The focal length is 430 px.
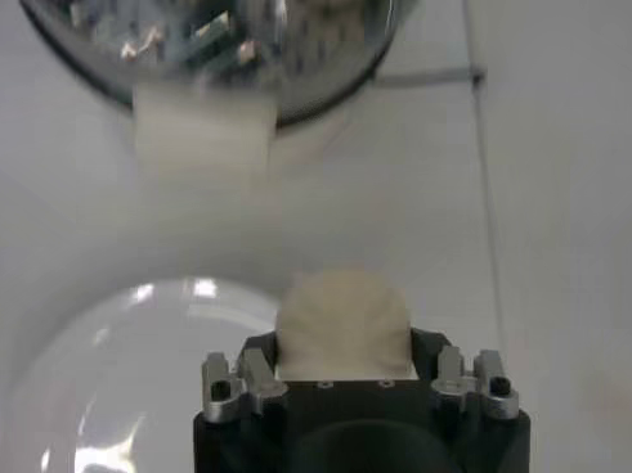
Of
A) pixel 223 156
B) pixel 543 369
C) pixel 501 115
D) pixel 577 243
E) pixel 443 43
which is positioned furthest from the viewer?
pixel 443 43

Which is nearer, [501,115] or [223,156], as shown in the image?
[223,156]

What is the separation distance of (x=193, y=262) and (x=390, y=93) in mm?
302

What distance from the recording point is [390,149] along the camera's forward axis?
497 millimetres

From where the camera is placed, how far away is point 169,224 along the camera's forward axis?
439mm

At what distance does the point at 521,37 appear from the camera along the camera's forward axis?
45.0cm

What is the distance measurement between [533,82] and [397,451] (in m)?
0.43

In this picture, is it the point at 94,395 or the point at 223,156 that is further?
the point at 94,395

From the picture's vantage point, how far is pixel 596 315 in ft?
1.17

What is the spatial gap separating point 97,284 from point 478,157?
0.45 m

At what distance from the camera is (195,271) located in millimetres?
436

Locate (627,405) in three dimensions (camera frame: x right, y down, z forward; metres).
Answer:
(0.250, 0.136, 0.328)

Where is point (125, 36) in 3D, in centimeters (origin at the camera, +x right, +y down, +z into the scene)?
(-10.1, -10.6, 22.9)

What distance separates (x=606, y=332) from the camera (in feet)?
1.14

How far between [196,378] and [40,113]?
310 mm

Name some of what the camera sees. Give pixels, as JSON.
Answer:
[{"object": "bun", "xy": [343, 324]}]

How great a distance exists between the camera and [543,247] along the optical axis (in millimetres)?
419

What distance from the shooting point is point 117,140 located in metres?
0.44
